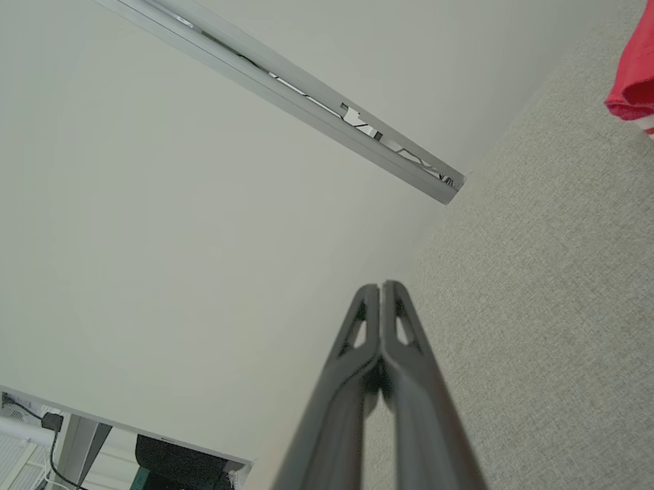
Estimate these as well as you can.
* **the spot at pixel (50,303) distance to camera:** 35.6 in
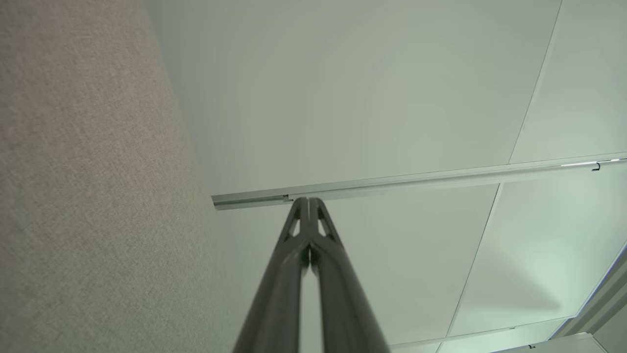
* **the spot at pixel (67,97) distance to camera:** 6.7 in
